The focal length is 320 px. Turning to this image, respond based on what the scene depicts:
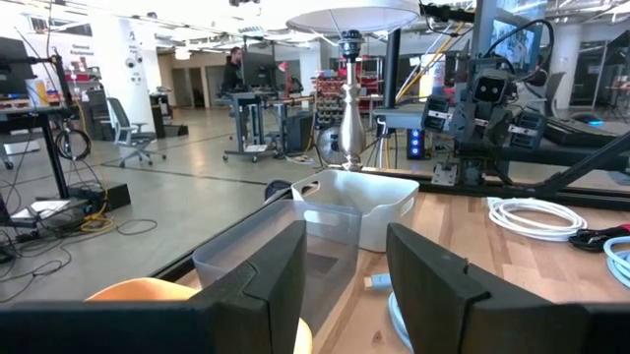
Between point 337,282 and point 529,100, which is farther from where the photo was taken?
point 529,100

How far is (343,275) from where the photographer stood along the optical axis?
0.382 metres

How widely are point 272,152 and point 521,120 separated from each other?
4.008 meters

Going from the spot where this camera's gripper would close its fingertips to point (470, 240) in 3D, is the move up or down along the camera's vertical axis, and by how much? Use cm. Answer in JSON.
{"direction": "down", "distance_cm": 6.2}

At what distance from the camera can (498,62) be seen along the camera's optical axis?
0.507m

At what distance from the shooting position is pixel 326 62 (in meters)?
4.162

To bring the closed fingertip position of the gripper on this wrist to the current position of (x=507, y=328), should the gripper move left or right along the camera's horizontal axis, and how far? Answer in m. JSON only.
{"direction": "right", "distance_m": 0.019}

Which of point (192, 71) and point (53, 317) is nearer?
point (53, 317)

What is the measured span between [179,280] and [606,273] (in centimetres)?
50.3

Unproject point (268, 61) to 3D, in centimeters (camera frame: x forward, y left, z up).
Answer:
(383.0, 59.7, 144.1)

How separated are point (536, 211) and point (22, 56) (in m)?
3.287

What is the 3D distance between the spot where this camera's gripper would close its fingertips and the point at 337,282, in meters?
0.280

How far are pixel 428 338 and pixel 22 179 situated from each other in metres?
4.447

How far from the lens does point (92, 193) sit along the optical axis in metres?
3.202

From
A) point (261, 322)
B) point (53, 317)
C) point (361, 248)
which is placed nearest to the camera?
point (53, 317)

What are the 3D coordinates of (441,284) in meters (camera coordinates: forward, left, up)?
(0.068, -0.026, -0.022)

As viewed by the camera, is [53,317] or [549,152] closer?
[53,317]

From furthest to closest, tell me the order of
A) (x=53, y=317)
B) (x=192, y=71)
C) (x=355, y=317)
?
(x=192, y=71) > (x=355, y=317) > (x=53, y=317)

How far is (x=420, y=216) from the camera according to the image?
1.681 ft

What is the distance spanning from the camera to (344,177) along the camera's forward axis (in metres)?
0.606

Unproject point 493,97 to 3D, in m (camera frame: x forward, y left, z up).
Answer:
(0.487, -0.271, 0.128)

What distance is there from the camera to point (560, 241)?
41.9cm

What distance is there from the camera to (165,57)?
5103 mm

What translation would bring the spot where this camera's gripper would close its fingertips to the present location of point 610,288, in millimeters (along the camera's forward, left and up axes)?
(219, -295, -93)

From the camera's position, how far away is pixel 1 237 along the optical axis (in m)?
2.717

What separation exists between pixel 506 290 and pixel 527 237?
1.485 feet

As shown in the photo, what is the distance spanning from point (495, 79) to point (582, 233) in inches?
9.72
